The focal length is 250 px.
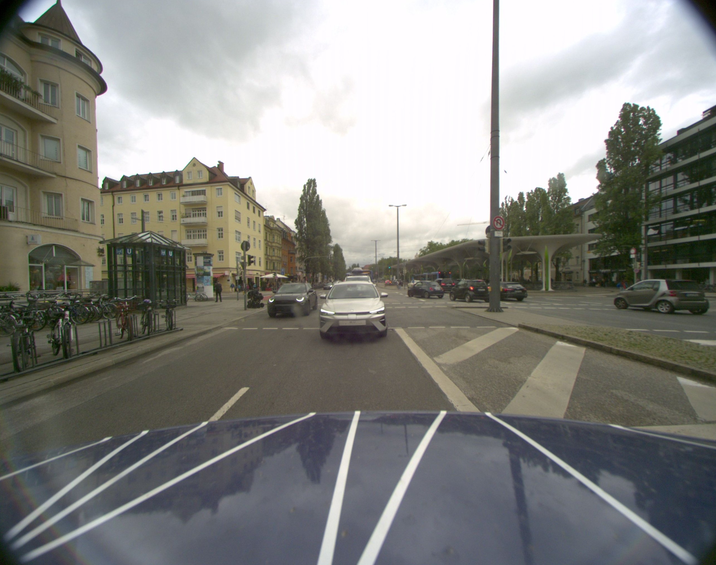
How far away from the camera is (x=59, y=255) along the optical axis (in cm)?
1712

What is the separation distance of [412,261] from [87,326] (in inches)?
2573

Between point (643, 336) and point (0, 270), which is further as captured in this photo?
point (0, 270)

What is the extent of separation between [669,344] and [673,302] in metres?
8.22

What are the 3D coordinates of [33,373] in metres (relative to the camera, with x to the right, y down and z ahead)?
(-6.07, 1.71, 4.73)

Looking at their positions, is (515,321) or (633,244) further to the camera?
(633,244)

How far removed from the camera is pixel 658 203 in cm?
3564

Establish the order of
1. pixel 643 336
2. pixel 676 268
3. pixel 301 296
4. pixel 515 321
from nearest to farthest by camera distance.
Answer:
pixel 643 336 → pixel 515 321 → pixel 301 296 → pixel 676 268

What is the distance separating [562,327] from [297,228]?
2662 inches

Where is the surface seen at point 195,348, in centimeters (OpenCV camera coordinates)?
(-424, 173, 661)

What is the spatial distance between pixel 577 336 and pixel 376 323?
5.08 m

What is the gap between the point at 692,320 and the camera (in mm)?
10009

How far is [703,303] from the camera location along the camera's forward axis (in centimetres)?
1025

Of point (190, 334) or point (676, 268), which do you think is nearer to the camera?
point (190, 334)

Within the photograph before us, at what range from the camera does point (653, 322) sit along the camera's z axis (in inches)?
363

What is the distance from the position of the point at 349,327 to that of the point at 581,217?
7311 centimetres

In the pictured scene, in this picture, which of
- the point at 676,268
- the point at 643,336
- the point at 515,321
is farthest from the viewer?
the point at 676,268

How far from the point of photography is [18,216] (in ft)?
53.6

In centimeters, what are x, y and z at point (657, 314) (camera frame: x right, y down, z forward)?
(1397, 149, 1188)

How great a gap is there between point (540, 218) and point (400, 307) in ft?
223

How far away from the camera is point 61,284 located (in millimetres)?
18150

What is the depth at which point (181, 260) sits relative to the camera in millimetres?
14366

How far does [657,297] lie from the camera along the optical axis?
37.4 ft
